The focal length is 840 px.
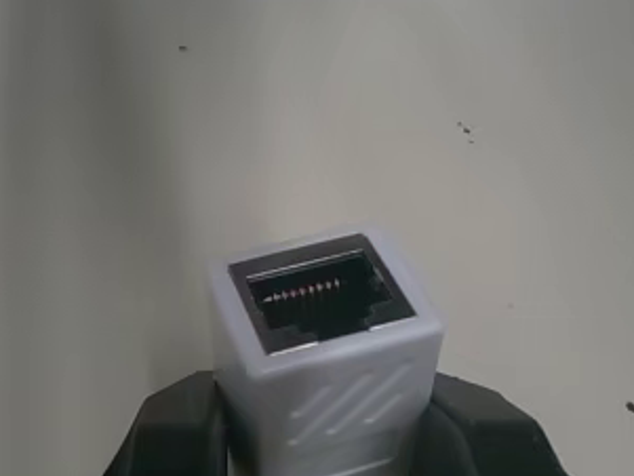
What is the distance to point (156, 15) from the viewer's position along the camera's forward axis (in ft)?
0.50

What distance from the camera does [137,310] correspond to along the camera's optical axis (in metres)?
0.11

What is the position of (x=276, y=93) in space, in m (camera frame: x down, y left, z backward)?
(-0.025, 0.007, -0.146)

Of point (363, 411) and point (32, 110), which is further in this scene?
point (32, 110)

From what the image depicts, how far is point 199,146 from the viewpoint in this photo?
13.6 cm

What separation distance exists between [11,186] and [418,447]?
2.94 inches

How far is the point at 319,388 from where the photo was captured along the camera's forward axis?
0.260 feet

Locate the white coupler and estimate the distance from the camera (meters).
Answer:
(325,382), 0.079 meters

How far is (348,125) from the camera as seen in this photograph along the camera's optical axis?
0.473 feet

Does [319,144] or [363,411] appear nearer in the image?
[363,411]

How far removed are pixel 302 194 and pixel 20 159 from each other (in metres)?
0.04

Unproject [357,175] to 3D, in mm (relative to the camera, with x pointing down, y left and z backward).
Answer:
(-10, -6, -137)

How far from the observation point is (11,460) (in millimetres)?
97

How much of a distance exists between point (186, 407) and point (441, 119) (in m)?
0.08

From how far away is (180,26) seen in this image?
0.500ft

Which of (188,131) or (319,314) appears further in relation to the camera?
(188,131)

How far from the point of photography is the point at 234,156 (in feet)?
0.45

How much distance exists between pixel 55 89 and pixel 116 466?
84 millimetres
